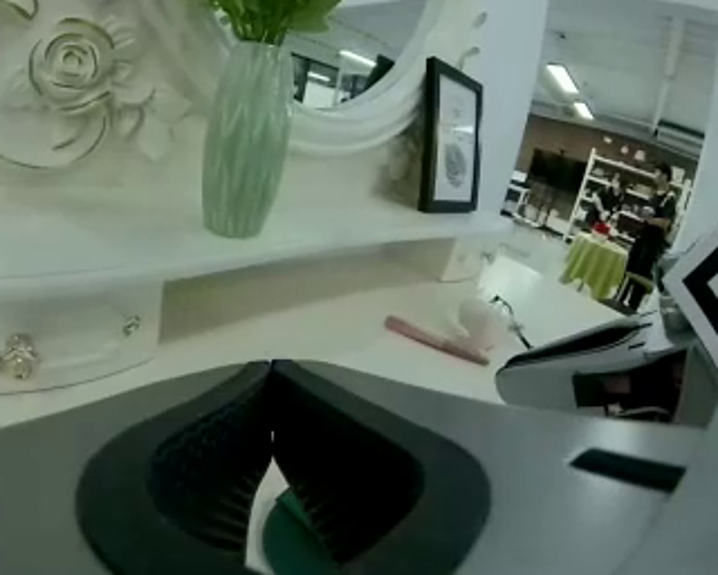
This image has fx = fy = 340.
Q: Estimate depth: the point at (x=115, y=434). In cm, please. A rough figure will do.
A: 6 centimeters or so.
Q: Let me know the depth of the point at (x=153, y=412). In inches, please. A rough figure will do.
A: 3 inches from the camera.
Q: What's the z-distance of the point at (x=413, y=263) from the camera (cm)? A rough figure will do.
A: Close to 52 centimeters.
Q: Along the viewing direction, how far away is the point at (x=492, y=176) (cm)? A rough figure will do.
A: I'd say 85 centimeters.
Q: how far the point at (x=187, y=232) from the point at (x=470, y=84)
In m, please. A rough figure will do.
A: Roughly 0.48 meters in a straight line.
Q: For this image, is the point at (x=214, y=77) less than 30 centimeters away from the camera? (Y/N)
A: Y
